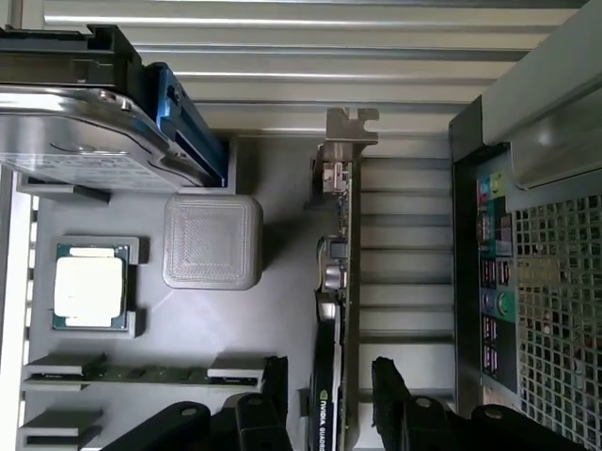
The z-distance from the camera to the grey parts tray at <212, 253> is 108 mm.
The grey parts tray at <212, 253> is roughly 29 mm across.
